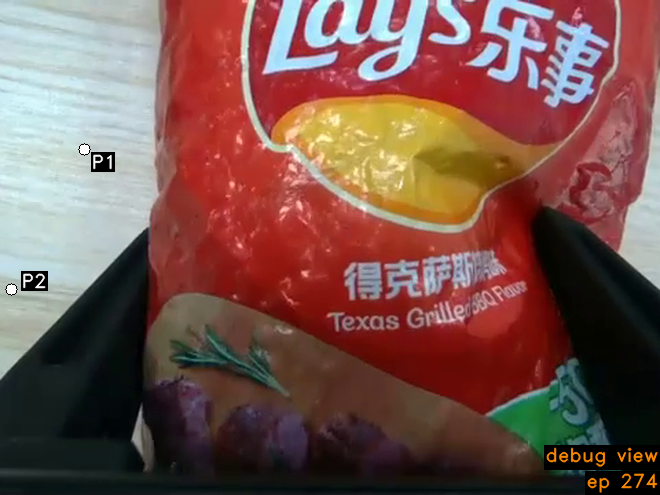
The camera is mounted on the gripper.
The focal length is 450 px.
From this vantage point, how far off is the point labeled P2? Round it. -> 0.15 meters.
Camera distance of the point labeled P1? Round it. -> 0.16 meters.
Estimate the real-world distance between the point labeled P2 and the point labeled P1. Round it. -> 0.05 meters.
